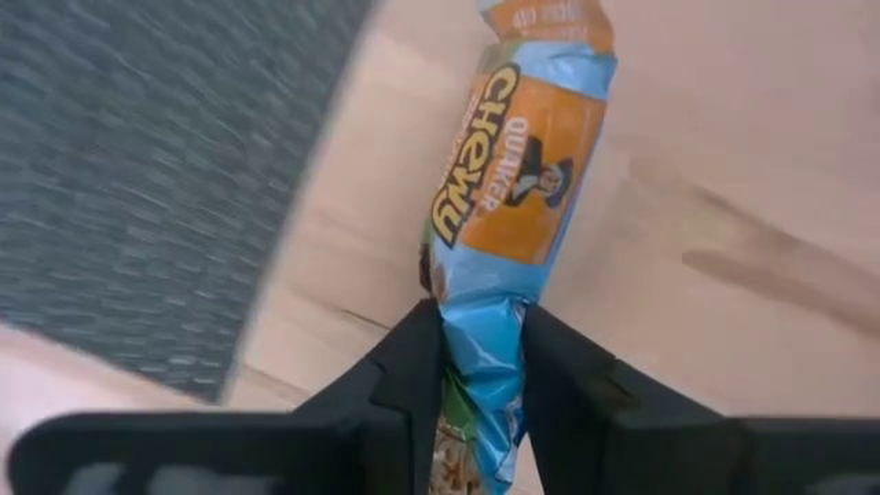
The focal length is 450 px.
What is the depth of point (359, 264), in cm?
11.6
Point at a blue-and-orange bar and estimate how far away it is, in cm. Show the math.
Position in the image: (513, 208)
Opposite edges: (424, 227), (556, 257)
Size in the image = √((556 − 424)² + (257 − 227)²) = 135 px
Physical size ≈ 2.8 cm
Depth = focal length × physical size / size in the image = 450 × 2.8 / 135 = 9.3 cm
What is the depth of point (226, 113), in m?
0.109
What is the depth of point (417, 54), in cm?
10.5
